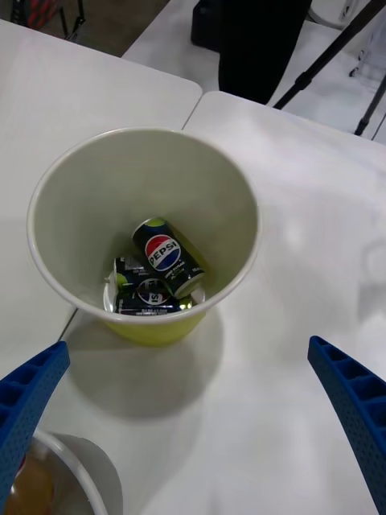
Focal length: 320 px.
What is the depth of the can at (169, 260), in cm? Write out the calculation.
True span: about 11.2 cm
Edges: (142, 224), (193, 290)
Span in pixels = sqrt((193 - 142)^2 + (290 - 224)^2) = 83 px
Depth = focal length * true span / span in pixels = 320 * 11.2 / 83 = 43.2 cm
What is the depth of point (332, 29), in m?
2.332
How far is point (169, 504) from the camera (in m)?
0.372
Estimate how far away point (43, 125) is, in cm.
63.3
